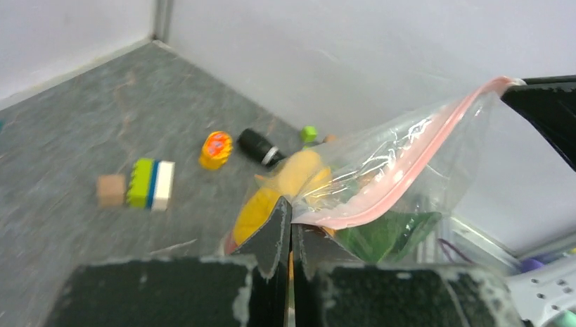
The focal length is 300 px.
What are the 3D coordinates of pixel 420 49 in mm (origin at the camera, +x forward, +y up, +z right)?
(534, 203, 236)

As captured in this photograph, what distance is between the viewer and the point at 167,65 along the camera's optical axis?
25.19 inches

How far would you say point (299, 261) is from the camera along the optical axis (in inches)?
2.86

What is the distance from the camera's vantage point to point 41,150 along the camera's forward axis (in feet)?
1.40

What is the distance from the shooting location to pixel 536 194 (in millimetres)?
615

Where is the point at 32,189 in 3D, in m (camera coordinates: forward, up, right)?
(0.394, -0.033, -0.327)

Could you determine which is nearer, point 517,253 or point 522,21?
point 522,21

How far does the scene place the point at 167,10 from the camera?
660mm

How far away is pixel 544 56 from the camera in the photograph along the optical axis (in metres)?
0.47

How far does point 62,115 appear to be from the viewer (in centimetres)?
47.4

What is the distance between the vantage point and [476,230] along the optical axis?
2.334ft

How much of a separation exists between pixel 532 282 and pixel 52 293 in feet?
1.93

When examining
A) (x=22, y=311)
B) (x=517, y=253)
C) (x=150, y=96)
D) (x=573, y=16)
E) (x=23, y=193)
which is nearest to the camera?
(x=22, y=311)

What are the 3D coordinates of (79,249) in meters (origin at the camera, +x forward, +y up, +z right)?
(0.373, -0.105, -0.254)

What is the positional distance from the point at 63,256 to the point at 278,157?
340mm

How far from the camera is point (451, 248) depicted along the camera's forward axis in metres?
0.63

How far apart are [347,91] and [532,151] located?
1.222ft

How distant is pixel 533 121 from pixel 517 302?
296mm

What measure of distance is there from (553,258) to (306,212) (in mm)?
838

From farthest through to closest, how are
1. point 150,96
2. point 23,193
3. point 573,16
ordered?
1. point 150,96
2. point 573,16
3. point 23,193

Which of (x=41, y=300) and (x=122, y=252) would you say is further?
(x=122, y=252)

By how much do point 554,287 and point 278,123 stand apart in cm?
52.9
